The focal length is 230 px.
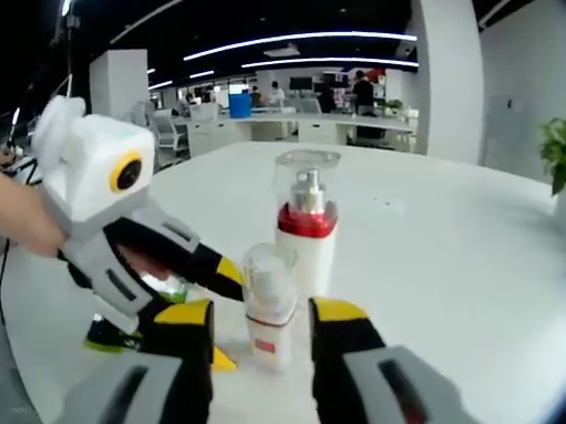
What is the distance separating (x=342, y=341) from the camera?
76 millimetres

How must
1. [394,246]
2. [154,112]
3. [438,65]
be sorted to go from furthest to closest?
1. [154,112]
2. [438,65]
3. [394,246]

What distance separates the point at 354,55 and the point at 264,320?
6132 millimetres

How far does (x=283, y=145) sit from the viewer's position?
100.4 centimetres

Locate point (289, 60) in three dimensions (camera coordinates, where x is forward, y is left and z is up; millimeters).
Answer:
(4867, -243, 3741)

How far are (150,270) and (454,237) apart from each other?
0.438 metres

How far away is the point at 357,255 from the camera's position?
30.9 cm

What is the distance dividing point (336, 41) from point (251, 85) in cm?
241.9

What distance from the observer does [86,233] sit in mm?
103

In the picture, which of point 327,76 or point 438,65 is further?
point 327,76

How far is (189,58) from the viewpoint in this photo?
13.934ft

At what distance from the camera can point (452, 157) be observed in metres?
1.995

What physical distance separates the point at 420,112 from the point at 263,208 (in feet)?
8.795

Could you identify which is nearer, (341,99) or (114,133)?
(114,133)

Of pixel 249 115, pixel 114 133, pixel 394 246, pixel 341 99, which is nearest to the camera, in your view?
pixel 114 133

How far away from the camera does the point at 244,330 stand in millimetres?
205

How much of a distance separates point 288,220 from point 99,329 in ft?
0.785

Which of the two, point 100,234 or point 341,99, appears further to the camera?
point 341,99

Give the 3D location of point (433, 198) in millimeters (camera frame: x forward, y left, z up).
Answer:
(466, -359, 25)

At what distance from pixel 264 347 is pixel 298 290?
0.049 m

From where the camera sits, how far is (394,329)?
0.194 meters

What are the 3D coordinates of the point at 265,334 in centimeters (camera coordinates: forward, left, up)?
(13.2, 1.0, -7.8)

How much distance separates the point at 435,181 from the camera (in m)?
0.577
